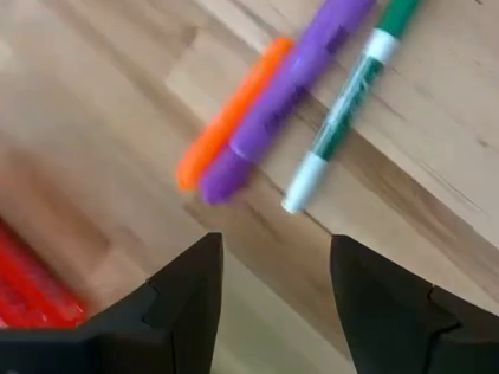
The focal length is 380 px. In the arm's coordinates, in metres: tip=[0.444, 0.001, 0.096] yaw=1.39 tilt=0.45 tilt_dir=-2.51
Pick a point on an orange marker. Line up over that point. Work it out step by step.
Orange marker: pixel (233, 114)
Spot straight below the gripper: (326, 220)
Gap right in the image ~ -0.045 m
Gap up in the image ~ 0.053 m
Image right, in the arm's axes = (cos(yaw), sin(yaw)) = (cos(1.39), sin(1.39)) = (0.180, 0.984)
Image up, in the arm's axes = (-sin(yaw), cos(yaw)) = (-0.984, 0.180)
Move = gap right * image right + gap up * image up = -0.045 * (0.180, 0.984) + 0.053 * (-0.984, 0.180) = (-0.060, -0.035) m
Goal = tip + move = (0.444, 0.001) + (-0.060, -0.035) = (0.384, -0.034) m
Length of the move = sqrt((-0.060)**2 + (-0.035)**2) = 0.069 m
Lined up already (within 0.02 m)? 0.069 >= 0.02, so no
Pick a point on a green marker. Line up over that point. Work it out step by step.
Green marker: pixel (352, 90)
Spot straight below the gripper: (326, 220)
Gap right in the image ~ 0.012 m
Gap up in the image ~ 0.060 m
Image right, in the arm's axes = (cos(yaw), sin(yaw)) = (cos(1.39), sin(1.39)) = (0.180, 0.984)
Image up, in the arm's axes = (-sin(yaw), cos(yaw)) = (-0.984, 0.180)
Move = gap right * image right + gap up * image up = 0.012 * (0.180, 0.984) + 0.060 * (-0.984, 0.180) = (-0.057, 0.023) m
Goal = tip + move = (0.444, 0.001) + (-0.057, 0.023) = (0.387, 0.024) m
Length of the move = sqrt((-0.057)**2 + 0.023**2) = 0.061 m
Lined up already (within 0.02 m)? 0.061 >= 0.02, so no
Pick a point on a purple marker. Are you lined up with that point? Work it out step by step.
Purple marker: pixel (291, 85)
Spot straight below the gripper: (326, 220)
Gap right in the image ~ -0.013 m
Gap up in the image ~ 0.063 m
Image right, in the arm's axes = (cos(yaw), sin(yaw)) = (cos(1.39), sin(1.39)) = (0.180, 0.984)
Image up, in the arm's axes = (-sin(yaw), cos(yaw)) = (-0.984, 0.180)
Move = gap right * image right + gap up * image up = -0.013 * (0.180, 0.984) + 0.063 * (-0.984, 0.180) = (-0.064, -0.001) m
Goal = tip + move = (0.444, 0.001) + (-0.064, -0.001) = (0.380, 0.000) m
Length of the move = sqrt((-0.064)**2 + (-0.001)**2) = 0.064 m
Lined up (within 0.02 m)? 0.064 >= 0.02, so no
